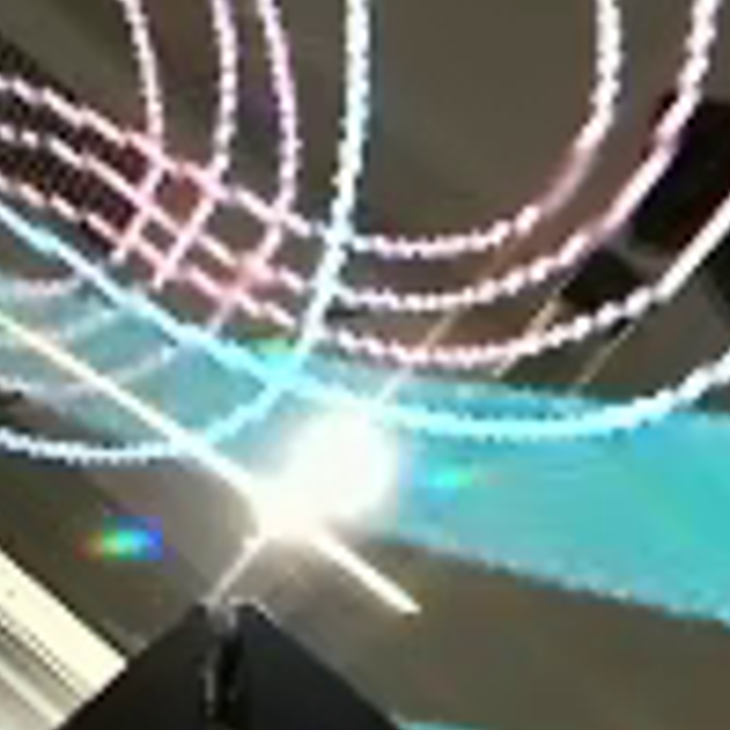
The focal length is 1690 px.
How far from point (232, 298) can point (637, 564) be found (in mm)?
80

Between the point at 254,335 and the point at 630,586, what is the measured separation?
0.246 ft

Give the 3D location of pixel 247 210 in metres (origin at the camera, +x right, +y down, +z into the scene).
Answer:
(-0.020, -0.026, 0.284)

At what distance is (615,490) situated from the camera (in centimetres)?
27.6

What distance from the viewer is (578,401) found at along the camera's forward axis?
27.4 centimetres

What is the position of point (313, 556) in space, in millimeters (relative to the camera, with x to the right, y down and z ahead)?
(-9, 34, 300)

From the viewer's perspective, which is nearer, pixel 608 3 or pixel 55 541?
pixel 608 3

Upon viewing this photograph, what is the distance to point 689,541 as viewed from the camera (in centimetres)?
27.4

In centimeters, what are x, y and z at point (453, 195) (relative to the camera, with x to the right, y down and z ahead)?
(1.4, -2.7, 27.0)

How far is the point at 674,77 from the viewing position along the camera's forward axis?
253mm

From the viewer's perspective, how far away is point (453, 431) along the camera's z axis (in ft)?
0.928

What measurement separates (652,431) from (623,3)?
2.59 inches

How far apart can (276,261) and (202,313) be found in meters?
0.018

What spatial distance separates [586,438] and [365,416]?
0.037m

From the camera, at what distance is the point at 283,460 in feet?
0.971

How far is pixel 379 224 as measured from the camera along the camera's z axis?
276mm

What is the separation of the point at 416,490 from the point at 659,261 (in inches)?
2.28

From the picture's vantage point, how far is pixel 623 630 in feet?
0.929

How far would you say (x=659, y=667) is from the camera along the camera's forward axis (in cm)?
28.3
